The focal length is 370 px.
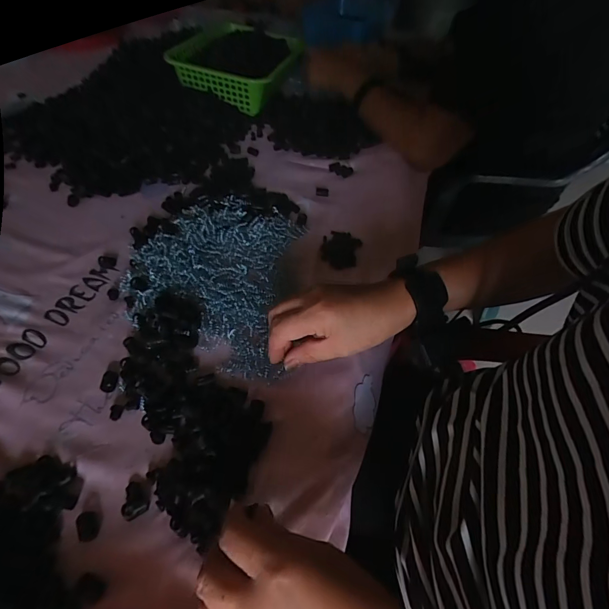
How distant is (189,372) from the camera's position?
1.258ft

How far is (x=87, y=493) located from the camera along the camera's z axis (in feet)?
1.021

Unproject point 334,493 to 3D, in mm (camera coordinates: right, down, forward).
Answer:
(27, 171, 329)

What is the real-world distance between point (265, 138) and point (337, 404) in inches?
20.44

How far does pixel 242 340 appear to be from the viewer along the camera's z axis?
1.345 ft

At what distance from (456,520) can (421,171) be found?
54.7 cm

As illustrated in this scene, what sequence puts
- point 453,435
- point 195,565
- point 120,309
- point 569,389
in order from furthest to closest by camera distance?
point 120,309 > point 453,435 > point 195,565 > point 569,389

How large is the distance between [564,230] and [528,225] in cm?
6.5

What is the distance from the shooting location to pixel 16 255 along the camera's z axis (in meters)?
0.481

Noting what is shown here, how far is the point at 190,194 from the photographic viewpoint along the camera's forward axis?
22.11 inches

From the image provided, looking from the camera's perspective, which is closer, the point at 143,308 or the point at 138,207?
the point at 143,308

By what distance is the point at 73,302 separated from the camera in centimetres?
43.9

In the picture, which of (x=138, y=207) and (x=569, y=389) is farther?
(x=138, y=207)

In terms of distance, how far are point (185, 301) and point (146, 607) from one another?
27.6 centimetres

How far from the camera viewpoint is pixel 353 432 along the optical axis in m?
0.369

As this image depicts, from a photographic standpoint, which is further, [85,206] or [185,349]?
[85,206]

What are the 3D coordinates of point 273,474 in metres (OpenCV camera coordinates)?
(-0.027, 0.149, 0.320)

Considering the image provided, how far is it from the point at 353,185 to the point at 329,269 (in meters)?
0.203

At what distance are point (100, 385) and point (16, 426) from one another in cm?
7.7

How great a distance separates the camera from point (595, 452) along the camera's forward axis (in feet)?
0.696

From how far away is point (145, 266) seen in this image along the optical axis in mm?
446

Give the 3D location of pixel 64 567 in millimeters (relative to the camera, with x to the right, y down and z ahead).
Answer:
(-182, 199, 277)

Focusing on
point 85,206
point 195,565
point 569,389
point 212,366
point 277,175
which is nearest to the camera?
point 569,389
